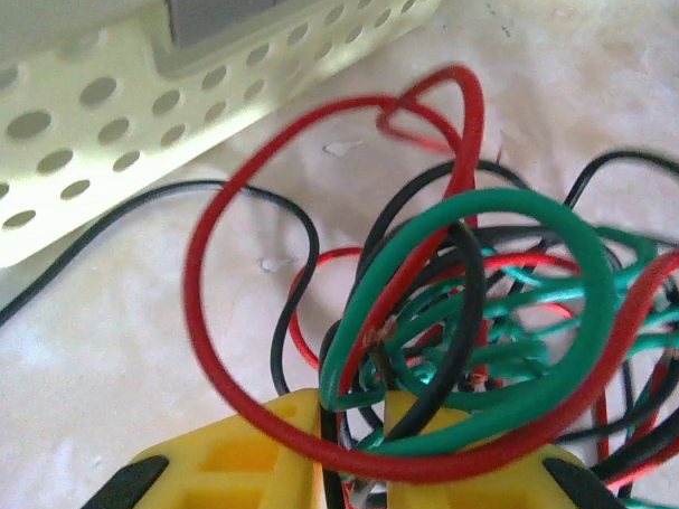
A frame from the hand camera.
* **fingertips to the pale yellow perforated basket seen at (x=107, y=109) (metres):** 0.086
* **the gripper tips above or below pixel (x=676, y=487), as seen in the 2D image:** above
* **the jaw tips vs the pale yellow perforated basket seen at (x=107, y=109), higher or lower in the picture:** lower
